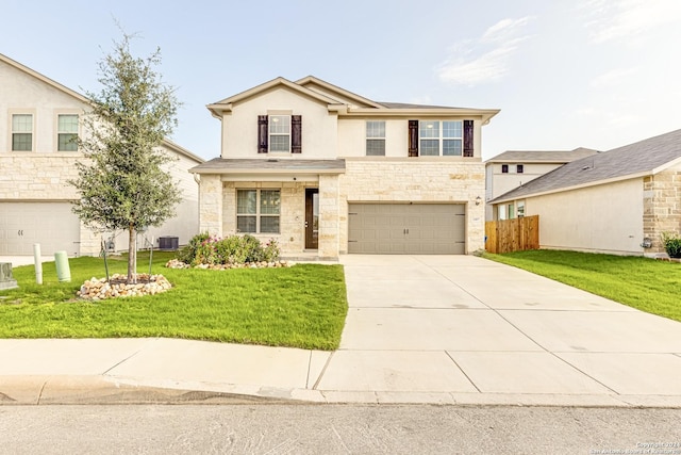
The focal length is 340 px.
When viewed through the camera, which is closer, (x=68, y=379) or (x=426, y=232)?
(x=68, y=379)

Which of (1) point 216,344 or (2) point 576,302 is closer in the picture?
(1) point 216,344

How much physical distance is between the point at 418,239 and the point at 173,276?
10268mm

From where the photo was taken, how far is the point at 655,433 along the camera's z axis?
2.78 m

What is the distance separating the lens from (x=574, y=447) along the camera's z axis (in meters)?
2.60

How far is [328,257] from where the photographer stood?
1277 cm

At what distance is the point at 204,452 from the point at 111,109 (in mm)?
7413

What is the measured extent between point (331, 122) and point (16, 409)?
527 inches

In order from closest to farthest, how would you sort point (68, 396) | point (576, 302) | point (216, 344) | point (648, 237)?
point (68, 396)
point (216, 344)
point (576, 302)
point (648, 237)

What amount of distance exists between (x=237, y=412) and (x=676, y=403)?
13.5ft

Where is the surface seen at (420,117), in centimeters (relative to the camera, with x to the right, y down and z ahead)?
(361, -493, 1519)

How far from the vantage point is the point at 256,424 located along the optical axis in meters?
2.86

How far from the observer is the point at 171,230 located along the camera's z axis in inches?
736

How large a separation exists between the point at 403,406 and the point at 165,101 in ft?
25.4

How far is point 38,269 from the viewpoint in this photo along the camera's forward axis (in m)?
8.13

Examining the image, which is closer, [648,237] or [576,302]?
[576,302]

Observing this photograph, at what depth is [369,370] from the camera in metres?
3.88

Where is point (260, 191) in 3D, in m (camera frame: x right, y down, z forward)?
(-3.44, -1.55, 14.45)

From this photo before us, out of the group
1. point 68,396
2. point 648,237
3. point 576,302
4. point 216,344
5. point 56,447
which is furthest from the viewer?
point 648,237

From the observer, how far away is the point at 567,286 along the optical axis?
8.68m

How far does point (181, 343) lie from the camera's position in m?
4.52

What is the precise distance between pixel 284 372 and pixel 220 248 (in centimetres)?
820

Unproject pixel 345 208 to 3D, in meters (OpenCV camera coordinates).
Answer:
(0.22, -0.87, 15.27)
